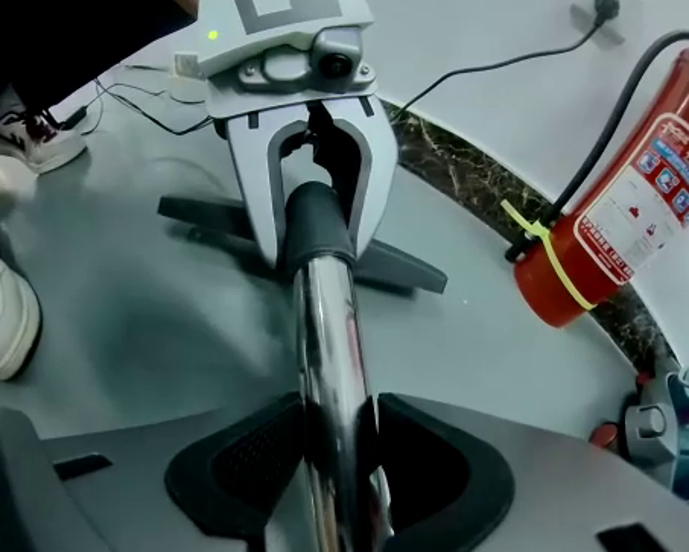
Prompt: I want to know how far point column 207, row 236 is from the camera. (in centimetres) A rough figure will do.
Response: It's roughly 23 cm from the lens.

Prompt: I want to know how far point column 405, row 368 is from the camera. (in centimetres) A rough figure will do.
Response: It's roughly 20 cm from the lens.

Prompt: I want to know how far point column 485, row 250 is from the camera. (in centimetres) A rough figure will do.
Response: It's roughly 34 cm from the lens.

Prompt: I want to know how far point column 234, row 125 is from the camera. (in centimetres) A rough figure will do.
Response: It's roughly 12 cm from the lens.

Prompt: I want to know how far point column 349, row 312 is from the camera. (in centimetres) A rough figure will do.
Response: It's roughly 11 cm from the lens.

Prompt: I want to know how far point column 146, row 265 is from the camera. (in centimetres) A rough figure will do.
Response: It's roughly 19 cm from the lens.

